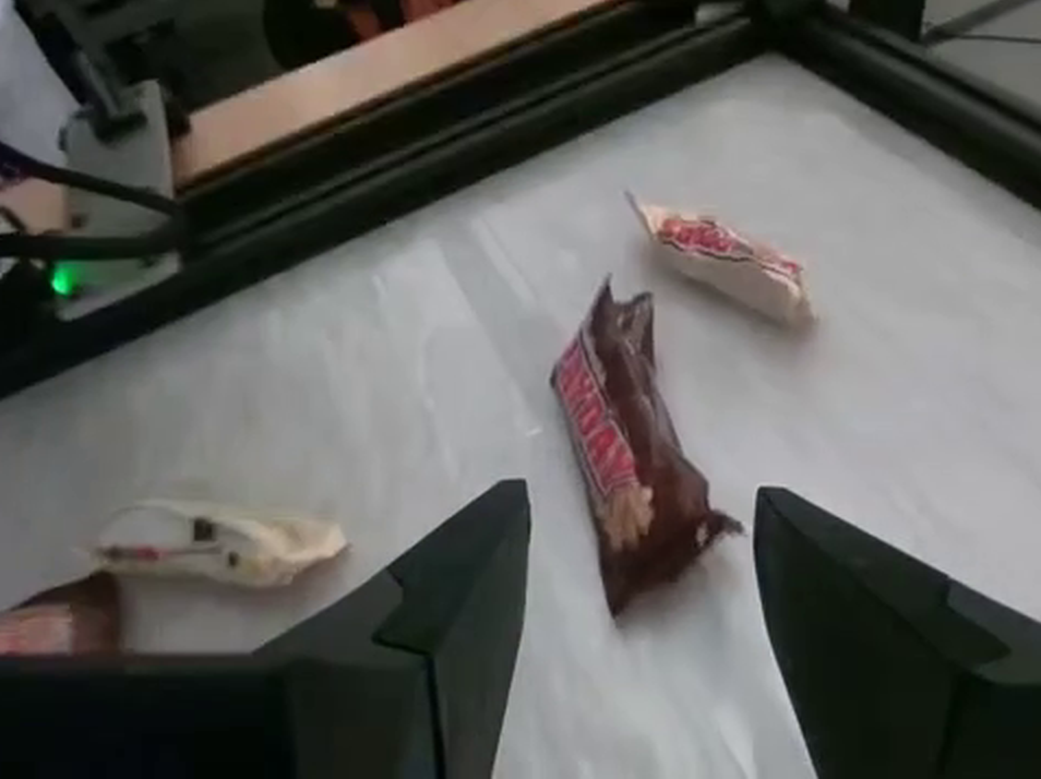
The breadth of the pale cream-wrapped bar near (725, 256) is about 2 cm.
Between the pale cream-wrapped bar near (725, 256) and the dark brown-wrapped bar near (627, 439), the one more in the foreground is the dark brown-wrapped bar.
The pale cream-wrapped bar near (725, 256) and the dark brown-wrapped bar near (627, 439) are 8 cm apart.
